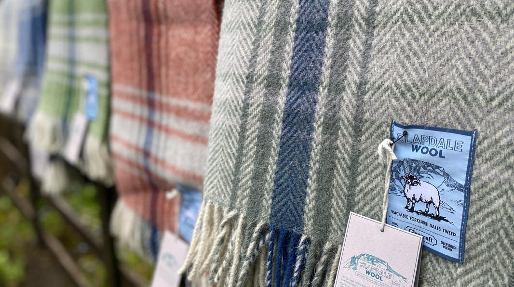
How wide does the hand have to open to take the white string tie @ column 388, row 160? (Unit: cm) 0.3 cm.
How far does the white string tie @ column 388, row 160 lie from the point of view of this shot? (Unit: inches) 12.6 in.
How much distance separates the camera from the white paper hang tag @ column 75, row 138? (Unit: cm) 74.1 cm.
